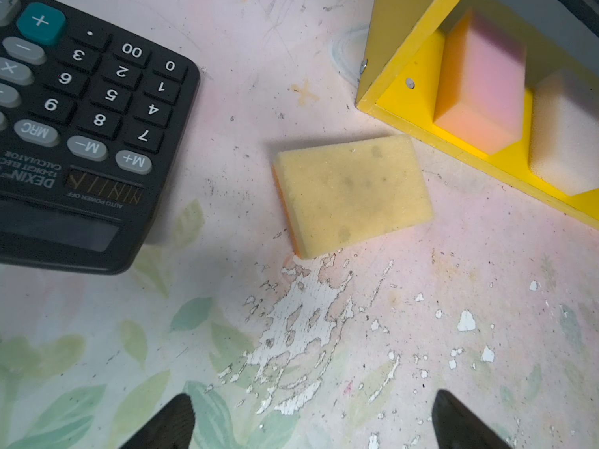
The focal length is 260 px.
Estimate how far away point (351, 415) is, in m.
0.191
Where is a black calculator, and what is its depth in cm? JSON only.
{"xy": [48, 106], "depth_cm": 13.7}
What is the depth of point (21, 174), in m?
0.126
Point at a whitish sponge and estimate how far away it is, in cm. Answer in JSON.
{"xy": [566, 131], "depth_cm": 26.2}
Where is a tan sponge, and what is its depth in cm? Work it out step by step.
Pixel: (353, 194)
Endpoints: (339, 143), (366, 239)
Size in the image = √((366 − 339)² + (239 − 143)²) = 100 px
Physical size ≈ 6.9 cm
Distance = focal length × physical size / size in the image = 260 × 6.9 / 100 = 17.9 cm
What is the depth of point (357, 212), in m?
0.192
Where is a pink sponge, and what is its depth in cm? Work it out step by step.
Pixel: (482, 81)
Endpoints: (440, 76), (524, 89)
Size in the image = √((524 − 440)² + (89 − 76)²) = 85 px
Physical size ≈ 7.5 cm
Distance = focal length × physical size / size in the image = 260 × 7.5 / 85 = 22.9 cm
